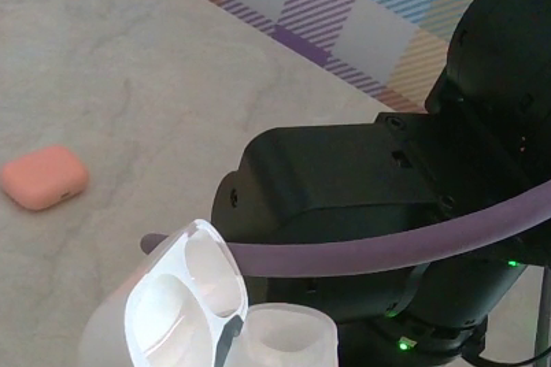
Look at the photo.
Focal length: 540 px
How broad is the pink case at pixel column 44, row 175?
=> Around 5.8 cm across.
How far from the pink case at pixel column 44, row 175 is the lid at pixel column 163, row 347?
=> Roughly 34.7 cm.
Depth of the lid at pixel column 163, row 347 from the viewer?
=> Approximately 7.9 cm.
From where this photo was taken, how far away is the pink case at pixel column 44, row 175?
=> The pink case at pixel column 44, row 175 sits about 38.7 cm away.
